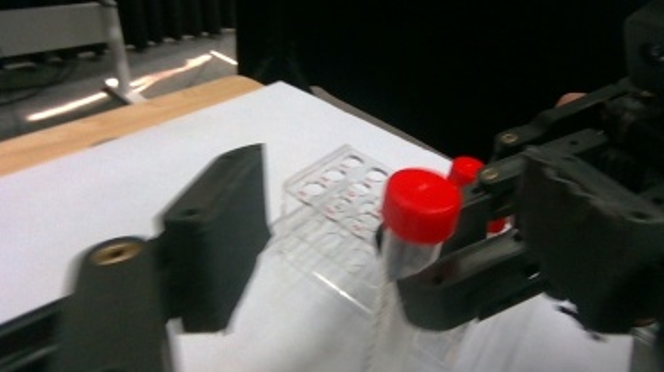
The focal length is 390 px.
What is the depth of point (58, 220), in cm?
31.7
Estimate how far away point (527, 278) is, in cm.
11.5
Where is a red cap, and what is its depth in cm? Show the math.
Pixel: (423, 197)
Edges: (385, 198), (456, 216)
Apparent size = √((456 − 385)² + (216 − 198)²) = 73 px
Real size ≈ 1.9 cm
Distance = focal length × real size / apparent size = 390 × 1.9 / 73 = 10.2 cm
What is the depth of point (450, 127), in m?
1.056
